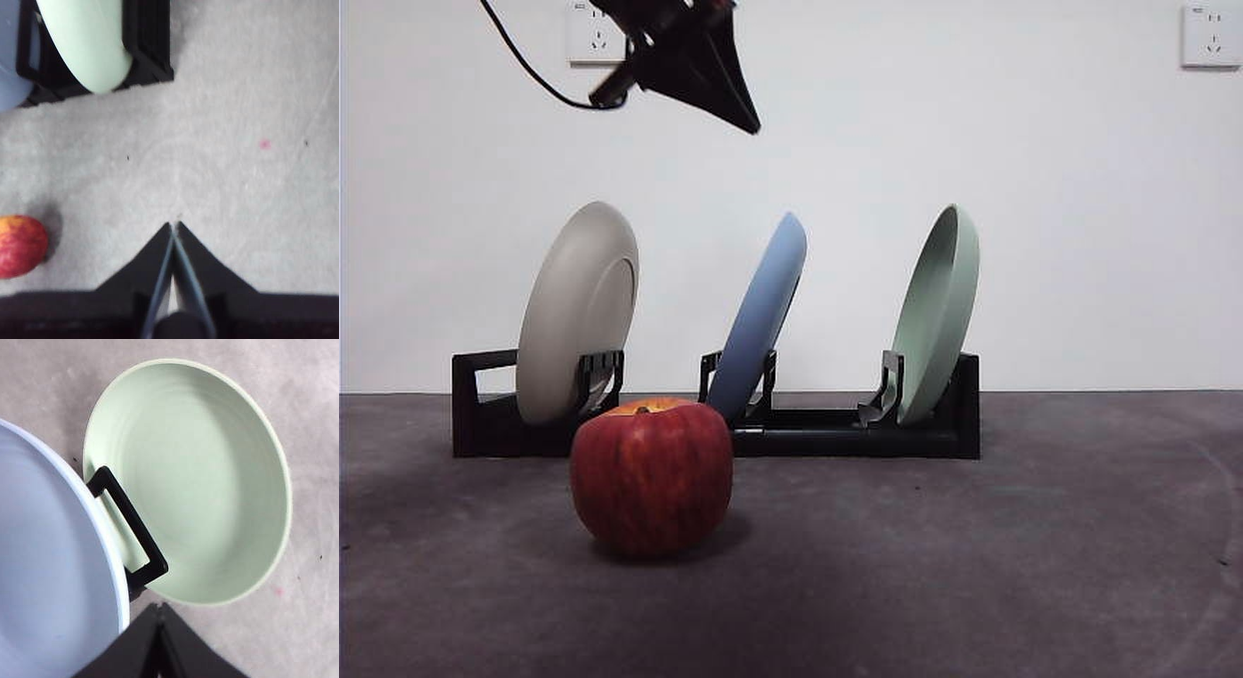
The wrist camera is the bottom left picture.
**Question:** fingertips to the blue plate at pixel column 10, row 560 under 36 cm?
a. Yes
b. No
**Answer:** a.

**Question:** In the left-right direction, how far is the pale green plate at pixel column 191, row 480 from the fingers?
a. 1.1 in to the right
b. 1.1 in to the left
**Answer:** a.

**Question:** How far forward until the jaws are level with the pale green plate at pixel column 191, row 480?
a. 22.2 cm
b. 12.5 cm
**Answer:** a.

